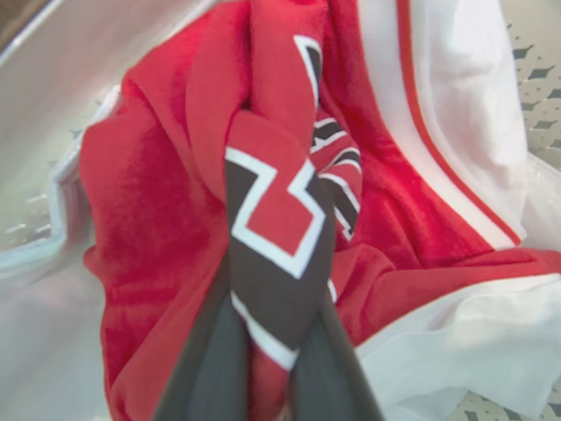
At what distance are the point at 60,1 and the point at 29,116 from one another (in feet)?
0.258

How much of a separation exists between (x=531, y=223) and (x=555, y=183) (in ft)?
0.062

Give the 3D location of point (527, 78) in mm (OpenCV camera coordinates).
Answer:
(104, -55, 137)

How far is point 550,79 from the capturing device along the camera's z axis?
132 millimetres

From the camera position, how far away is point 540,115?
143mm

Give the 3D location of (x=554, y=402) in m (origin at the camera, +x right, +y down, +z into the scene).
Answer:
(0.104, 0.073, 0.127)

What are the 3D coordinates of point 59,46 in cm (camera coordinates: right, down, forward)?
(-14.0, -10.5, 19.2)

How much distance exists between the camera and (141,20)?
0.202 m

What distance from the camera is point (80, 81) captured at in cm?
19.5

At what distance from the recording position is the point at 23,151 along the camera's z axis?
0.186 m

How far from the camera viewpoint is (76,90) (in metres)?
0.194

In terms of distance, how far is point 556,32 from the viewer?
11.9 centimetres

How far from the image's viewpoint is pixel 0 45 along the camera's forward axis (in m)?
0.183

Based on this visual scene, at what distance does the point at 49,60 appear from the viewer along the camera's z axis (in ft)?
0.624
